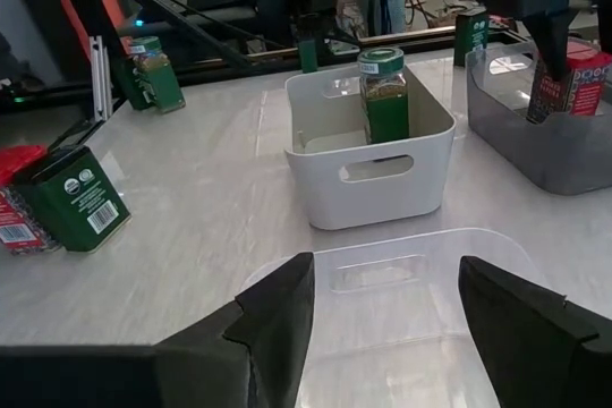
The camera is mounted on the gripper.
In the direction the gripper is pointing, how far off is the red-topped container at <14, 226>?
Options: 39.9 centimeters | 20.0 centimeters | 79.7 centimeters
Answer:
20.0 centimeters
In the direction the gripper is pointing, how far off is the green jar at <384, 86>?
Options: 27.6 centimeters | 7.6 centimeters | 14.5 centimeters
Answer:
27.6 centimeters
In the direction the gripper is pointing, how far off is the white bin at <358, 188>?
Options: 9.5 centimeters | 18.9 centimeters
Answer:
18.9 centimeters
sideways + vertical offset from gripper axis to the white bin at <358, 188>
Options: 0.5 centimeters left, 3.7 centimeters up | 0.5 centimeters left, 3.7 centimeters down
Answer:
0.5 centimeters left, 3.7 centimeters down
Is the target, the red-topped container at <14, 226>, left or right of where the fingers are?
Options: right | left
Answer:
left
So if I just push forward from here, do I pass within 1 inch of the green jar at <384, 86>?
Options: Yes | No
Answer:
No
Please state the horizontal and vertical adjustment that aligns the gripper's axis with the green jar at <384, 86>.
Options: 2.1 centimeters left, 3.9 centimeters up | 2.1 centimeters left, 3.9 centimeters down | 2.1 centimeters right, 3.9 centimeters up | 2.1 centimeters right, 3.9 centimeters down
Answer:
2.1 centimeters right, 3.9 centimeters up
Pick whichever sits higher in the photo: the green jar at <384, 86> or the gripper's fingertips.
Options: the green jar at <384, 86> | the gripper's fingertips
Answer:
the green jar at <384, 86>
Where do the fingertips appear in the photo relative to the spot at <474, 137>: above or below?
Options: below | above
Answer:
below
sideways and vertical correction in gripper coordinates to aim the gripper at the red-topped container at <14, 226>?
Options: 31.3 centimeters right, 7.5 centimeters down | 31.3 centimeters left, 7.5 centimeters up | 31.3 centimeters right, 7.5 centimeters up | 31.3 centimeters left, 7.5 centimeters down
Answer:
31.3 centimeters left, 7.5 centimeters down
